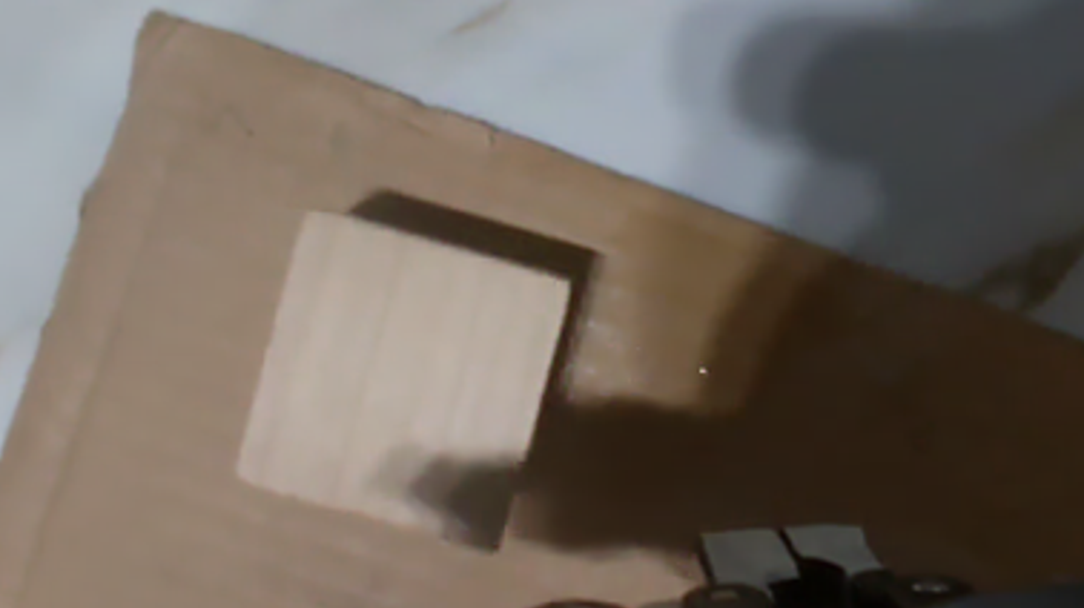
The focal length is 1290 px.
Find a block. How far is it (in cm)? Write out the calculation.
Position in the image: (414, 328)
Edge pixels: (366, 514), (439, 246)
Apparent size = sqrt((439 - 366)^2 + (514 - 246)^2) = 278 px
Physical size: about 4.9 cm
Depth = focal length * physical size / apparent size = 1290 * 4.9 / 278 = 22.7 cm
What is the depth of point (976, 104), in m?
0.28
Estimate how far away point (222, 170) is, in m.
0.28
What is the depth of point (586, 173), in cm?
27.8
